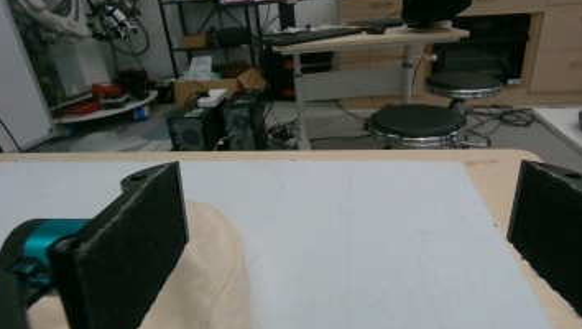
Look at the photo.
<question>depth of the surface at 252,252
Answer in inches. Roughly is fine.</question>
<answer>Looks like 12 inches.</answer>
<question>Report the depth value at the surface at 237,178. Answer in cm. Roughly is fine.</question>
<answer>Estimated at 42 centimetres.</answer>
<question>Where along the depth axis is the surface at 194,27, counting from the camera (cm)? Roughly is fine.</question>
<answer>Maybe 338 centimetres.</answer>
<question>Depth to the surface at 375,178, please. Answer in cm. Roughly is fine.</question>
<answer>Depth: 39 centimetres.</answer>
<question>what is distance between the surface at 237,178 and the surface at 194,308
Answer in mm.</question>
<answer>It's about 196 millimetres.</answer>
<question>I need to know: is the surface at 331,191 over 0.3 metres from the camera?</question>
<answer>Yes</answer>
